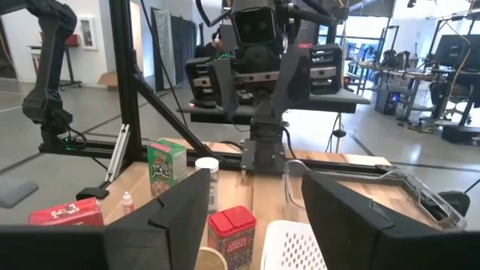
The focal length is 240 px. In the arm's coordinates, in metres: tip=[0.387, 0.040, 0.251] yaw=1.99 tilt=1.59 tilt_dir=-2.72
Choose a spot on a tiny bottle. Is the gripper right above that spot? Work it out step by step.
Tiny bottle: pixel (128, 202)
Spot straight below the gripper: below the picture
Error right in the picture ≈ -0.205 m
Error up in the picture ≈ 0.295 m
Picture right, in the arm's axes = (cos(yaw), sin(yaw)) = (cos(1.99), sin(1.99)) = (-0.407, 0.913)
Picture up, in the arm's axes = (-sin(yaw), cos(yaw)) = (-0.913, -0.407)
Move = error right × picture right + error up × picture up = -0.205 × (-0.407, 0.913) + 0.295 × (-0.913, -0.407) = (-0.186, -0.307) m
New position = tip + move = (0.387, 0.040) + (-0.186, -0.307) = (0.201, -0.267) m
Distance to move = √((-0.186)² + (-0.307)²) = 0.359 m
Lined up (within 0.02 m)? 0.359 ≥ 0.02, so no
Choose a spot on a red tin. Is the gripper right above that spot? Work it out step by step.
Red tin: pixel (230, 234)
Spot straight below the gripper: below the picture
Error right in the picture ≈ -0.009 m
Error up in the picture ≈ 0.177 m
Picture right, in the arm's axes = (cos(yaw), sin(yaw)) = (cos(1.99), sin(1.99)) = (-0.407, 0.913)
Picture up, in the arm's axes = (-sin(yaw), cos(yaw)) = (-0.913, -0.407)
Move = error right × picture right + error up × picture up = -0.009 × (-0.407, 0.913) + 0.177 × (-0.913, -0.407) = (-0.158, -0.080) m
New position = tip + move = (0.387, 0.040) + (-0.158, -0.080) = (0.229, -0.040) m
Distance to move = √((-0.158)² + (-0.080)²) = 0.177 m
Lined up (within 0.02 m)? 0.177 ≥ 0.02, so no
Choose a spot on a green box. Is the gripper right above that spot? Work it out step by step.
Green box: pixel (166, 170)
Spot straight below the gripper: below the picture
Error right in the picture ≈ -0.144 m
Error up in the picture ≈ 0.342 m
Picture right, in the arm's axes = (cos(yaw), sin(yaw)) = (cos(1.99), sin(1.99)) = (-0.407, 0.913)
Picture up, in the arm's axes = (-sin(yaw), cos(yaw)) = (-0.913, -0.407)
Move = error right × picture right + error up × picture up = -0.144 × (-0.407, 0.913) + 0.342 × (-0.913, -0.407) = (-0.254, -0.271) m
New position = tip + move = (0.387, 0.040) + (-0.254, -0.271) = (0.133, -0.231) m
Distance to move = √((-0.254)² + (-0.271)²) = 0.371 m
Lined up (within 0.02 m)? 0.371 ≥ 0.02, so no
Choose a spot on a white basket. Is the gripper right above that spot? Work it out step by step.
White basket: pixel (295, 247)
Spot straight below the gripper: below the picture
Error right in the picture ≈ 0.090 m
Error up in the picture ≈ 0.189 m
Picture right, in the arm's axes = (cos(yaw), sin(yaw)) = (cos(1.99), sin(1.99)) = (-0.407, 0.913)
Picture up, in the arm's axes = (-sin(yaw), cos(yaw)) = (-0.913, -0.407)
Move = error right × picture right + error up × picture up = 0.090 × (-0.407, 0.913) + 0.189 × (-0.913, -0.407) = (-0.209, 0.005) m
New position = tip + move = (0.387, 0.040) + (-0.209, 0.005) = (0.178, 0.045) m
Distance to move = √((-0.209)² + 0.005²) = 0.209 m
Lined up (within 0.02 m)? 0.209 ≥ 0.02, so no
